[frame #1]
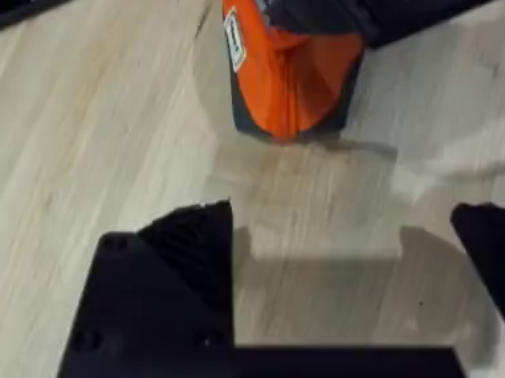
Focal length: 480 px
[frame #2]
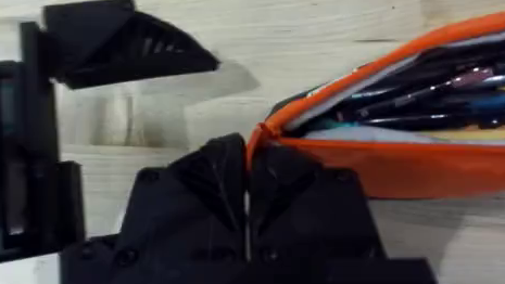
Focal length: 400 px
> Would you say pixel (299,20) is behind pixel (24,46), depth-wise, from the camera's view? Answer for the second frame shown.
Yep.
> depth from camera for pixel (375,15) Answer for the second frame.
30.8 centimetres.
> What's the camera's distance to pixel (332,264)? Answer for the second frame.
10.8 centimetres.
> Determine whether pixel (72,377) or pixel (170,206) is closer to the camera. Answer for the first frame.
Pixel (72,377).
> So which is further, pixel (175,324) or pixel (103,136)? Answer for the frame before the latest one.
Pixel (103,136).
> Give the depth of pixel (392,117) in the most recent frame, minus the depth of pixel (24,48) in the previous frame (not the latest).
-12.3 centimetres.
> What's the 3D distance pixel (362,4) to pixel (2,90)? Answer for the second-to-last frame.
31.4 centimetres.
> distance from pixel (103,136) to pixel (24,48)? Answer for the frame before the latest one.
10.5 centimetres.
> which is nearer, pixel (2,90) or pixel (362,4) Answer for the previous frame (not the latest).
Pixel (362,4).
